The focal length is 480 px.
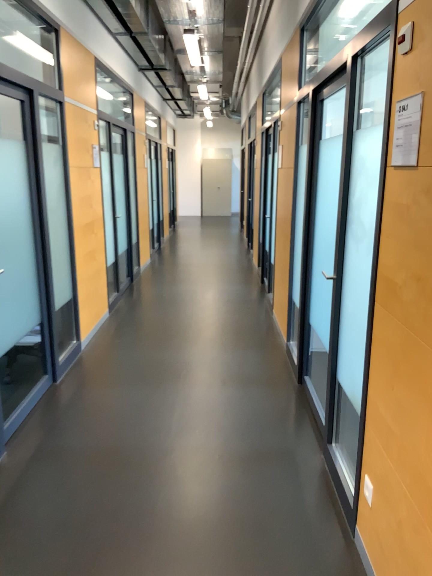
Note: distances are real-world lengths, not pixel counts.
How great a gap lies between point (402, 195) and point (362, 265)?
56 centimetres

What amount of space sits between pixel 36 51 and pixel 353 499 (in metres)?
4.16

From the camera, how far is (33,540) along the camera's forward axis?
2.08 m

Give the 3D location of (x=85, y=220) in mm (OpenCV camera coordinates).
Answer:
(-1172, -553, 4359)

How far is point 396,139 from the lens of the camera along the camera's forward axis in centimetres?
157

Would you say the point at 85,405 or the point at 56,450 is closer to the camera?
the point at 56,450

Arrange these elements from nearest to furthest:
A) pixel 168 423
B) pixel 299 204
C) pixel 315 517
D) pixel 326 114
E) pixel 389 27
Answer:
pixel 389 27, pixel 315 517, pixel 168 423, pixel 299 204, pixel 326 114

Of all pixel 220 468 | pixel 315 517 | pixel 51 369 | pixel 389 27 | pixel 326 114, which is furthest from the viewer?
pixel 326 114

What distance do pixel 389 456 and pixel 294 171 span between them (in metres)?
2.68

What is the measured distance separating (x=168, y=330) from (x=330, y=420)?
2.46 m

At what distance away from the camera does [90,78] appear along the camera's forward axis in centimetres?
419

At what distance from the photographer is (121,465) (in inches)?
102

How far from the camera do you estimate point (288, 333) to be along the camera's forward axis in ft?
13.7

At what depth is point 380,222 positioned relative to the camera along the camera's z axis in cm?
170

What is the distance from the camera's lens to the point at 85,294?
172 inches

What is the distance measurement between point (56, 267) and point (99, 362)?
0.90m

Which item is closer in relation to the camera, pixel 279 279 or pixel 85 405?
pixel 85 405

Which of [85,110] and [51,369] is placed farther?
[85,110]

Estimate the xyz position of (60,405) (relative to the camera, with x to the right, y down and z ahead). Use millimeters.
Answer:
(-1034, 827, 3230)

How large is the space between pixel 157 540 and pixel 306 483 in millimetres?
810

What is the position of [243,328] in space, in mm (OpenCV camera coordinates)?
(279, 467, 4809)

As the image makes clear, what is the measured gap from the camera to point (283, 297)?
429cm

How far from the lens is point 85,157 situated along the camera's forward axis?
4.30 m
